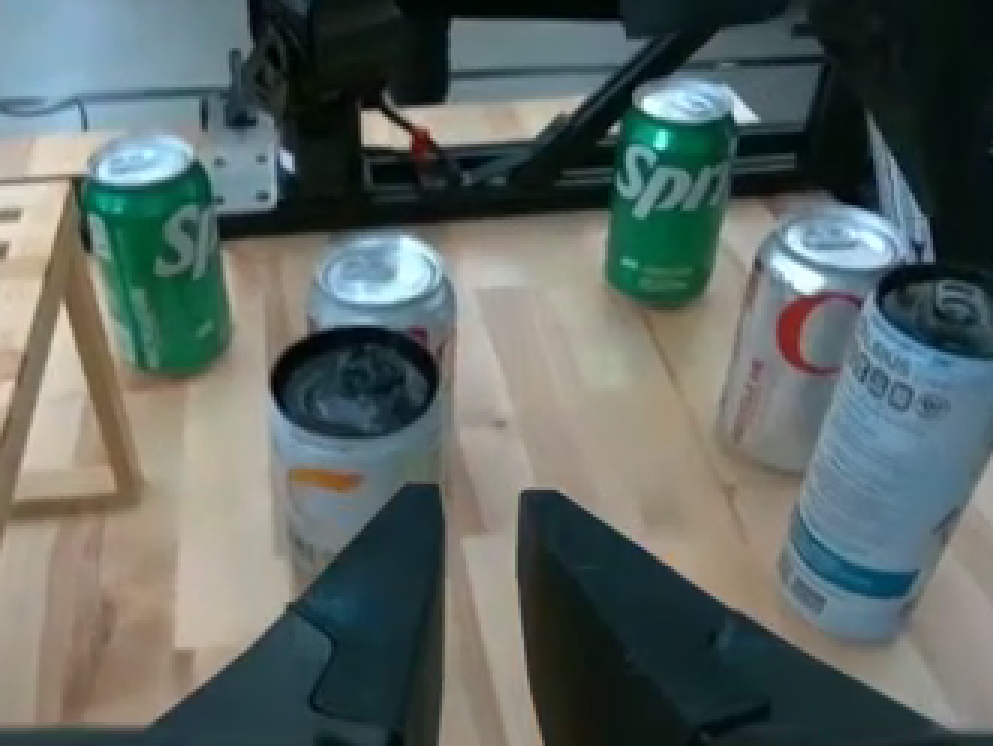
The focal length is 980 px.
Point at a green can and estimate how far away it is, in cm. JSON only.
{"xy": [148, 184], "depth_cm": 47.6}
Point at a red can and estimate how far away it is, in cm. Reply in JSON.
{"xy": [838, 245], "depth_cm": 42.3}
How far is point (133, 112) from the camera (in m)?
2.68
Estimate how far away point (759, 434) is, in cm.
47.4
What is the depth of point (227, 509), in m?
0.47
